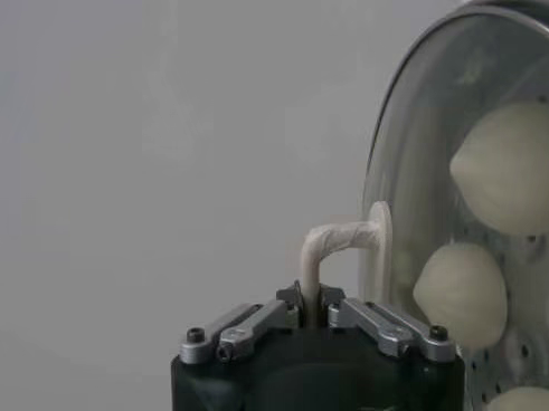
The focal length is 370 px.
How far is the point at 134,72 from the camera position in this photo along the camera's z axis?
51.5 cm

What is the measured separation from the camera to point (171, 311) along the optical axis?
0.484m

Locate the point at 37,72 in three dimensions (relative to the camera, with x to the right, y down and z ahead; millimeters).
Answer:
(-327, -184, 515)

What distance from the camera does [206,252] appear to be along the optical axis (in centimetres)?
49.1

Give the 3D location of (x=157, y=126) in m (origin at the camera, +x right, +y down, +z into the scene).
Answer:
(-0.160, -0.107, 0.507)

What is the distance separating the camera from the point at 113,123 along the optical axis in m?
0.507

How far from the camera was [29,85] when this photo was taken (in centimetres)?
51.3

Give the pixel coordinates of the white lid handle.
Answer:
[335,245]

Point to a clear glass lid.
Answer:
[419, 134]

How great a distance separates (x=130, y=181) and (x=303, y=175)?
0.233m

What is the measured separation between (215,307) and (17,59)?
1.432 feet

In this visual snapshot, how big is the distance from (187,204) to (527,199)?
39.7cm

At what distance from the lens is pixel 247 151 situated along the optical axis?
0.503 meters

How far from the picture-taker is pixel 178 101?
1.676 feet

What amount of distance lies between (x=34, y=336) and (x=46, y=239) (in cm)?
12.4

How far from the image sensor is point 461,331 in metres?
0.245
